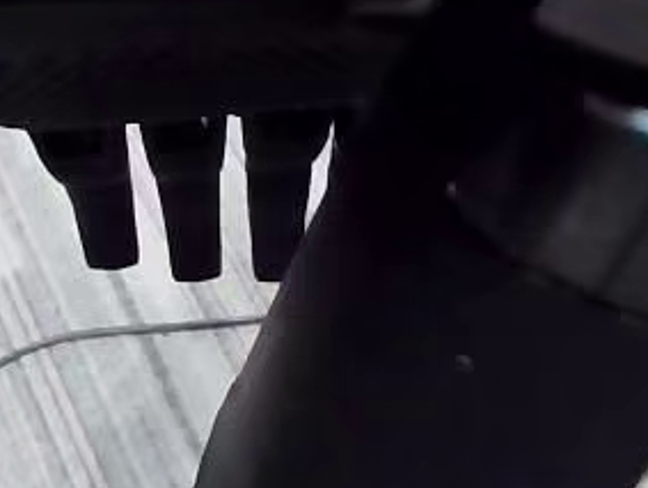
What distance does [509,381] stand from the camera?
3.66 inches

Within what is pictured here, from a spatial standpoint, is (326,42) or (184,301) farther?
(184,301)

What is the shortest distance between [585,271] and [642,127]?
0.056 feet

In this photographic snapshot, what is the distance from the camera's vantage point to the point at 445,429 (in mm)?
100

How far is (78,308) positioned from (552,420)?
0.605 m

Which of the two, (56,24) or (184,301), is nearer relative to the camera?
(56,24)

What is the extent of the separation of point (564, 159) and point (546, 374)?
1.18 inches

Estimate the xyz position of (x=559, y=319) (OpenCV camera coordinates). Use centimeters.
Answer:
(2.8, 0.9, 8.6)

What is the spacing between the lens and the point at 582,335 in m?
0.087

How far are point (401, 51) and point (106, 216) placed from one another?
0.383 ft

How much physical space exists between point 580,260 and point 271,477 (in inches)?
2.52

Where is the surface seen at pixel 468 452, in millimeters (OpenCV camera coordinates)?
(20, 30, 101)

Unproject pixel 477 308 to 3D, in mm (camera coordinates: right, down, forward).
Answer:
(18, 8, 88)

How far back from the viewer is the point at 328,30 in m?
0.058

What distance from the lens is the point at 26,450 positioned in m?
0.577

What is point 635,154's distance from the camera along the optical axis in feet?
0.240

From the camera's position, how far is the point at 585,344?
3.45 inches

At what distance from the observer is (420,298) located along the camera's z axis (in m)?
0.090

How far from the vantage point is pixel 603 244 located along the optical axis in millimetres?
79

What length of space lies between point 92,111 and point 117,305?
598 millimetres
